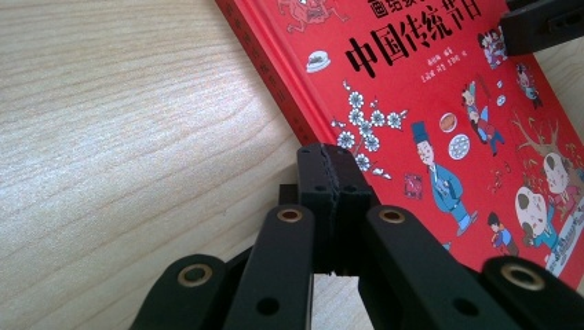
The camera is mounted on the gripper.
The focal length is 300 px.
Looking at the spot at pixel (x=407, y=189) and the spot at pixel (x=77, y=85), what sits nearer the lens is the spot at pixel (x=77, y=85).
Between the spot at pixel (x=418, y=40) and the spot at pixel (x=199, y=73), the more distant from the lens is the spot at pixel (x=418, y=40).
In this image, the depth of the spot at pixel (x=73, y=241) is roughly 7.8 cm.
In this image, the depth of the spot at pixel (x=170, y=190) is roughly 9.0 cm.
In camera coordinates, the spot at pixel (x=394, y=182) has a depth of 10.4 cm.
